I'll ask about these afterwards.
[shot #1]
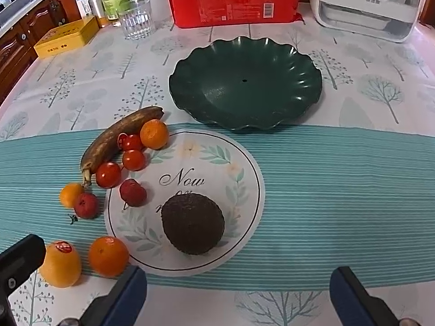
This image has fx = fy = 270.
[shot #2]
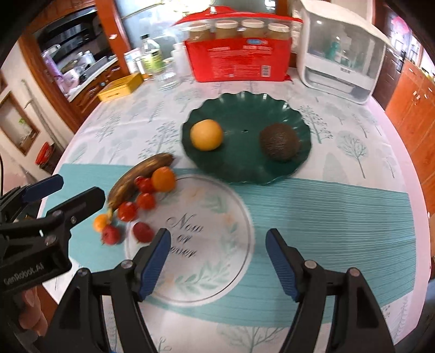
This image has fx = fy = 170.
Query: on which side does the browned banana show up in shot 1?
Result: left
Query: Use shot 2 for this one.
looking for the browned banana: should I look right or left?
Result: left
